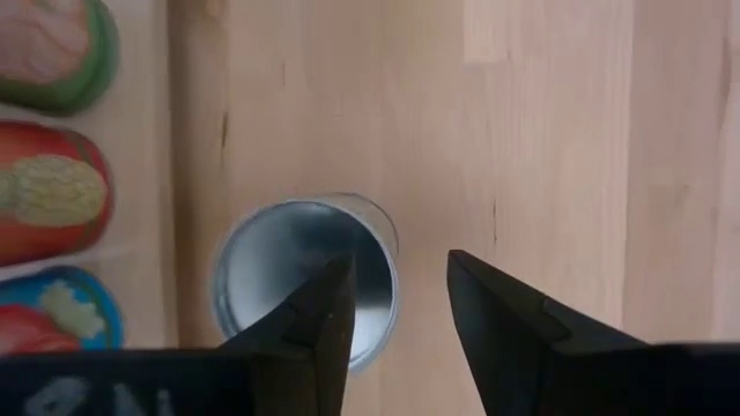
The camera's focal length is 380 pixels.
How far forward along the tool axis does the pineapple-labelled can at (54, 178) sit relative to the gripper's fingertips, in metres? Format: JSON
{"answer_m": 0.050}
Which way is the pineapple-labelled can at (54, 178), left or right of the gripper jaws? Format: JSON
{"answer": "left"}
